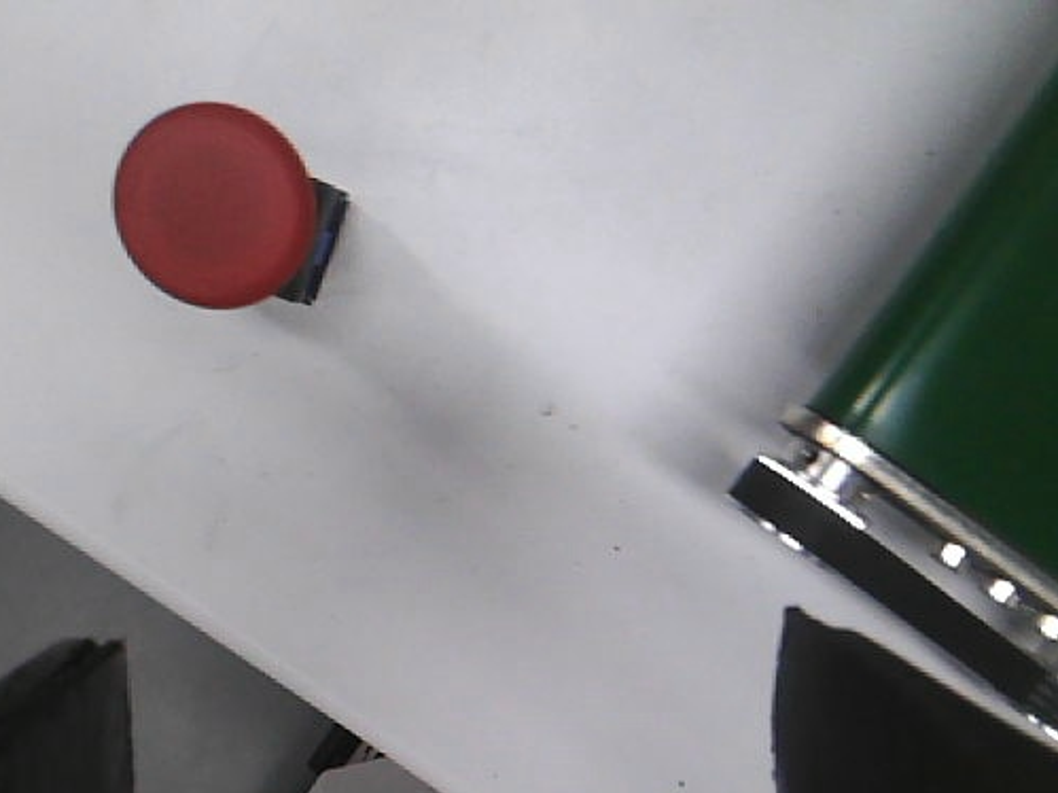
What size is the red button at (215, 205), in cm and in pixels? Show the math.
Physical size ~ 3.7 cm
Edges: (215, 104), (215, 306)
Size in pixels = 306 - 104 = 202 px
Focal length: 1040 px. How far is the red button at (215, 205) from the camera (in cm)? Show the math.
Depth = focal length * physical size / size in pixels = 1040 * 3.7 / 202 = 19.0 cm
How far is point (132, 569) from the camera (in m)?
0.286
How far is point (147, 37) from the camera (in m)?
0.264
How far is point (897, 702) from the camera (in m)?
0.093
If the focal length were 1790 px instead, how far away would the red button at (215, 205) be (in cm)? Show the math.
Depth = focal length * physical size / size in pixels = 1790 * 3.7 / 202 = 32.8 cm
